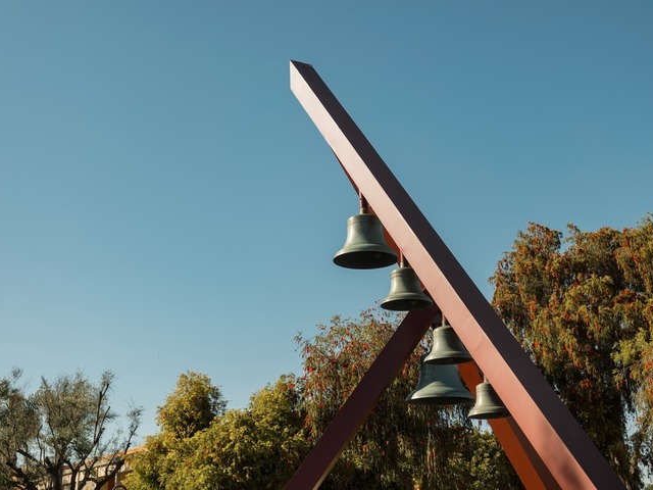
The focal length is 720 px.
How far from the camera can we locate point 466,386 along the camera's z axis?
7538mm

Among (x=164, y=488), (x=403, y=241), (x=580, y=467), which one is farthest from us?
(x=164, y=488)

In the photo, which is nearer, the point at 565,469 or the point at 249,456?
the point at 565,469

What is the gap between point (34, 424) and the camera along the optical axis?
31206 millimetres

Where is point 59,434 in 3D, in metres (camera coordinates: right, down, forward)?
(-11.40, 8.09, 30.87)

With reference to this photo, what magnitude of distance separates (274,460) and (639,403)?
1001cm

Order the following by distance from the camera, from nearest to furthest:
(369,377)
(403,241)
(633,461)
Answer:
1. (403,241)
2. (369,377)
3. (633,461)

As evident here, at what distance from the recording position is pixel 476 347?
161 inches

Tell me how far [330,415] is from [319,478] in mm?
15837

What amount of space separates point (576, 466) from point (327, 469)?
7.78 feet

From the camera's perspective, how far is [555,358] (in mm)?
19878

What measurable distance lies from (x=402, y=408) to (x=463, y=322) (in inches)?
627

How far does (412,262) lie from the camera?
4616mm

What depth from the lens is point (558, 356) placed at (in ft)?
65.2

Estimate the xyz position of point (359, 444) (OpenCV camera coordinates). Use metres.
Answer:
(0.91, 5.43, 19.53)

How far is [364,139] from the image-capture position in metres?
5.35

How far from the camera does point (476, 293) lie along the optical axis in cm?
438

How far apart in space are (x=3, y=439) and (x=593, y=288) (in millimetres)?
24489

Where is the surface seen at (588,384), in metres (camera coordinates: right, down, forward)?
(7.09, 3.77, 19.30)

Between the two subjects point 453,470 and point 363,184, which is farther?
point 453,470

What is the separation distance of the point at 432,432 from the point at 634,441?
17.0ft

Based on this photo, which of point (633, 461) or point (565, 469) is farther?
point (633, 461)

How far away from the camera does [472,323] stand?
4.15 meters
